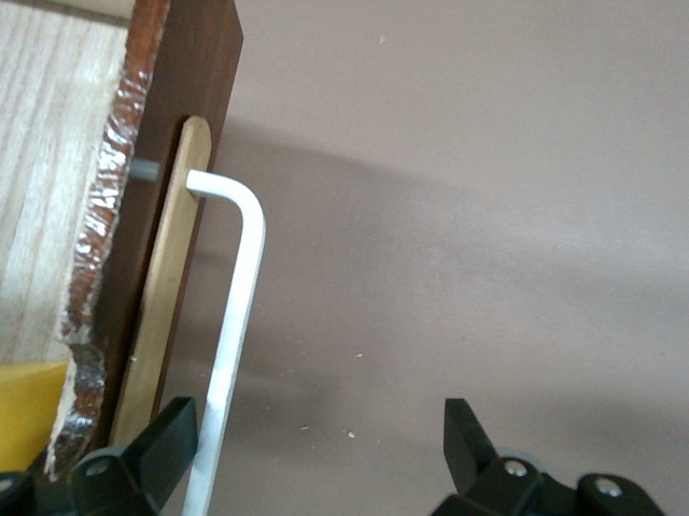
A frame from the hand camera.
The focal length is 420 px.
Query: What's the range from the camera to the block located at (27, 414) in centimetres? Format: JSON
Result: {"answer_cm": 14.7}
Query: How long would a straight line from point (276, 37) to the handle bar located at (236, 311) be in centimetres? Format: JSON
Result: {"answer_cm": 25.5}
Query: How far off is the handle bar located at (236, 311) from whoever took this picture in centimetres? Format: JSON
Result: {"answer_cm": 14.7}
